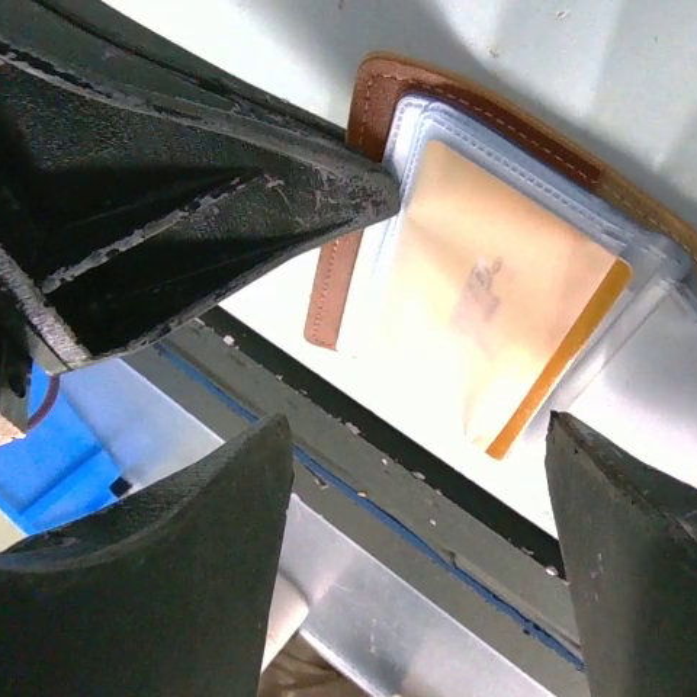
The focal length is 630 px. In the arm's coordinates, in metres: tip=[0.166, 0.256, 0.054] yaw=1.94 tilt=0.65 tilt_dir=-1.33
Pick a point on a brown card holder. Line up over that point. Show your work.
Brown card holder: pixel (391, 79)
Spot straight below the gripper: (500, 335)
Error right in the picture ≈ -0.035 m
Error up in the picture ≈ 0.061 m
Picture right, in the arm's axes = (cos(yaw), sin(yaw)) = (cos(1.94), sin(1.94)) = (-0.361, 0.933)
Picture up, in the arm's axes = (-sin(yaw), cos(yaw)) = (-0.933, -0.361)
Move = error right × picture right + error up × picture up = -0.035 × (-0.361, 0.933) + 0.061 × (-0.933, -0.361) = (-0.044, -0.055) m
New position = tip + move = (0.166, 0.256) + (-0.044, -0.055) = (0.122, 0.201) m
Length of the move = √((-0.044)² + (-0.055)²) = 0.070 m
Lined up before the move (within 0.02 m)? 0.070 ≥ 0.02, so no
